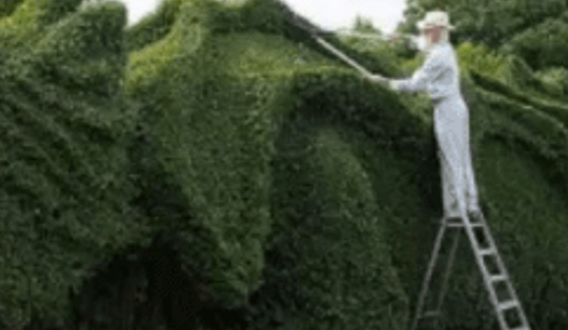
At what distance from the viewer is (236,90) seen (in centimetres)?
799

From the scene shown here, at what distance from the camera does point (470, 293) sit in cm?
1009

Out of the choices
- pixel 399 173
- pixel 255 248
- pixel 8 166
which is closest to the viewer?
pixel 8 166

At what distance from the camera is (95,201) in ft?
21.4

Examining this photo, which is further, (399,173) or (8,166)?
(399,173)

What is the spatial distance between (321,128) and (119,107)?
2.38 metres

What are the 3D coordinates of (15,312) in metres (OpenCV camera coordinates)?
(-1.48, 0.81, 6.07)

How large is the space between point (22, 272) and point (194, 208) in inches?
51.5

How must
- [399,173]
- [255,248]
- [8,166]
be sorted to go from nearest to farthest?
[8,166]
[255,248]
[399,173]

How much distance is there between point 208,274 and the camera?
718cm

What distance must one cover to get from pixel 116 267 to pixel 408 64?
4.64 metres

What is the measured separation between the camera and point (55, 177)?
6325 millimetres

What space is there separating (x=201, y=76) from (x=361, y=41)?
10.3ft

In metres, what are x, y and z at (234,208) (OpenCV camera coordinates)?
(-0.33, 0.29, 7.41)

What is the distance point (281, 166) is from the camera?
8330 mm

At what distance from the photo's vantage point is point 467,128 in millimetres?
9478

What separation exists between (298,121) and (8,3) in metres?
2.36

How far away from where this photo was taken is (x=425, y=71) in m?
8.89

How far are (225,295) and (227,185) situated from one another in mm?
731

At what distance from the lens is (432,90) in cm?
906

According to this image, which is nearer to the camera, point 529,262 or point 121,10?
point 121,10

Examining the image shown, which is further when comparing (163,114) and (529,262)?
(529,262)

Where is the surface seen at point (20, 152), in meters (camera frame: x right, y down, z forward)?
(-1.49, -0.07, 6.20)
